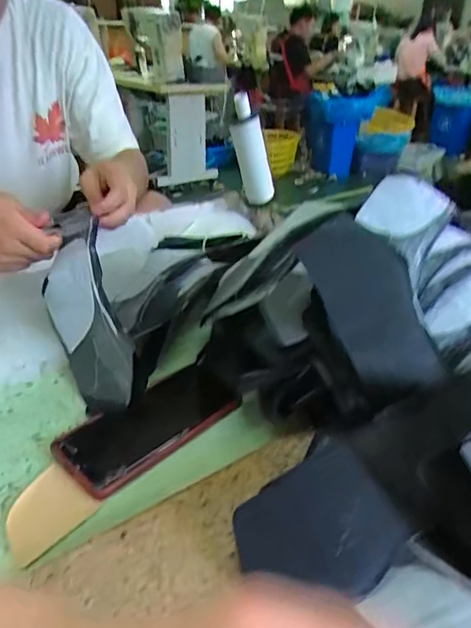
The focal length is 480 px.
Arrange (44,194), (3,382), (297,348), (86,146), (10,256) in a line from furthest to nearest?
(44,194) → (86,146) → (10,256) → (3,382) → (297,348)

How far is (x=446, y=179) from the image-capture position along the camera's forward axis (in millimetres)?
2045

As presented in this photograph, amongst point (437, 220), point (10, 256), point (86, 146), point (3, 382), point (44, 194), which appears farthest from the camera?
point (44, 194)

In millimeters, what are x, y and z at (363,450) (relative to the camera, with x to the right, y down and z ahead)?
(80, 86, 302)

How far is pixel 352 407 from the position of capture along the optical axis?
37.0 cm

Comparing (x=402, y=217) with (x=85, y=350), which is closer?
(x=402, y=217)

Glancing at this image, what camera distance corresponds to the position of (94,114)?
2.830 ft

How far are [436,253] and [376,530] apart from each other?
24.7 cm

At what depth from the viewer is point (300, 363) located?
398 mm

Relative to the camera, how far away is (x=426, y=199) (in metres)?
0.445

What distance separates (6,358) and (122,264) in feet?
0.687

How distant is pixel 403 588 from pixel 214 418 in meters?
0.217

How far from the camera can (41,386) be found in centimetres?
48.9

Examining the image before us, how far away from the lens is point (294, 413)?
0.399m

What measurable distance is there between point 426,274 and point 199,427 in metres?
0.241

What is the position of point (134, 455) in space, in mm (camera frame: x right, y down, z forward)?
(-85, 119, 404)

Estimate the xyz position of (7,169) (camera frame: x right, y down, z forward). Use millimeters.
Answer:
(-438, -277, 927)

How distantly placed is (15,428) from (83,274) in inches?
6.53

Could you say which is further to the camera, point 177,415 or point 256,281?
point 256,281

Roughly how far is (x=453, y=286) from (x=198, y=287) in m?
0.276

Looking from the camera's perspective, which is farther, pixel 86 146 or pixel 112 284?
pixel 86 146

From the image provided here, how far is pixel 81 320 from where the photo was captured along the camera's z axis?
1.679 ft

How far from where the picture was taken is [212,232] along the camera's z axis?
2.506 ft
